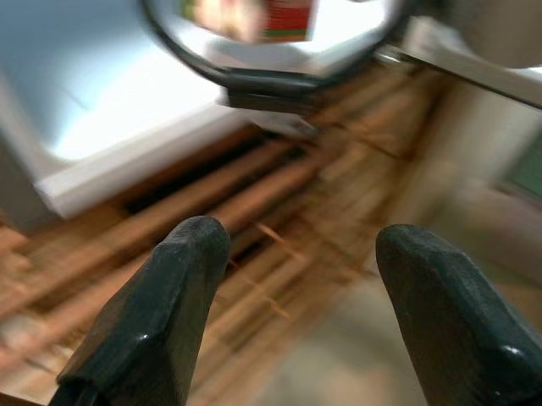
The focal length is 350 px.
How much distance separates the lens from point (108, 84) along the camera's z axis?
235mm

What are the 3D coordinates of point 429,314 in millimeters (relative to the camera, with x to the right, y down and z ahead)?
(33, 23, 72)

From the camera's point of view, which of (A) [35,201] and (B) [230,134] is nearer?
(A) [35,201]

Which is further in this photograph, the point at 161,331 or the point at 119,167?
the point at 119,167

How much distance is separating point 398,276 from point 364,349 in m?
0.863

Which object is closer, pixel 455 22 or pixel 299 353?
pixel 455 22

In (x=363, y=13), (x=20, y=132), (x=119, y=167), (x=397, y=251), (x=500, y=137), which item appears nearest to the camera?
(x=397, y=251)

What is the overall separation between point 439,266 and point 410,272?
1.2cm

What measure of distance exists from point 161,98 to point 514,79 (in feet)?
0.899

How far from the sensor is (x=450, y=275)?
6.8 cm

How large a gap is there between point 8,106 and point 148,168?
0.085 m

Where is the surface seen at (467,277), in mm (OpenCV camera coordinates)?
(38, 14, 67)

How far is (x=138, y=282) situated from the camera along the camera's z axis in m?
0.066

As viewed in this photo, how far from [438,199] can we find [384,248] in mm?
799

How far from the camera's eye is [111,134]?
0.209m

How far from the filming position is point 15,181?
18.2 cm

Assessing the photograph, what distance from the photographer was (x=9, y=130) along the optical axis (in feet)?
0.559

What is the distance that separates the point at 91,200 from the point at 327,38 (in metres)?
0.240

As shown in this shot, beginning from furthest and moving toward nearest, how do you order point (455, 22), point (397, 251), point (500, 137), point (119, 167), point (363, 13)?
point (500, 137) → point (363, 13) → point (455, 22) → point (119, 167) → point (397, 251)

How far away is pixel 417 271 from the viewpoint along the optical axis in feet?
0.255

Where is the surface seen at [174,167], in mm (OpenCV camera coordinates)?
(-73, -29, 254)

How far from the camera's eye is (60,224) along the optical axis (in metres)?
0.215

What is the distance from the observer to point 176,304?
0.063 metres
